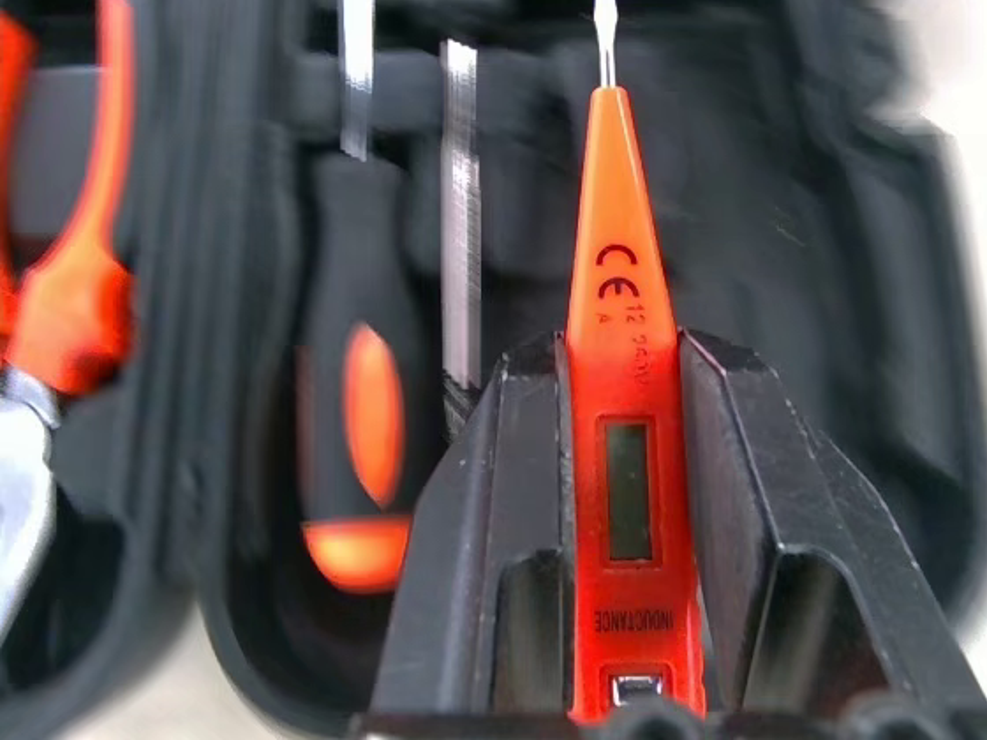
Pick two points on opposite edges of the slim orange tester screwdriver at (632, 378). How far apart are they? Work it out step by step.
Actual size ≈ 7.9 cm
Endpoints: (627, 92), (638, 677)
Size in pixels = sqrt((638 - 627)^2 + (677 - 92)^2) = 585 px
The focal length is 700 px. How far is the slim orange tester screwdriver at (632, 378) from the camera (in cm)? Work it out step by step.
Depth = focal length * actual size / size in pixels = 700 * 7.9 / 585 = 9.5 cm
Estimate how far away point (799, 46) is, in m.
0.154
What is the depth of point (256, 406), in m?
0.129
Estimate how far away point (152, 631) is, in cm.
12.1
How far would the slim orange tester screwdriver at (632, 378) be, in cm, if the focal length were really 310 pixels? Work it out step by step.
Depth = focal length * actual size / size in pixels = 310 * 7.9 / 585 = 4.2 cm
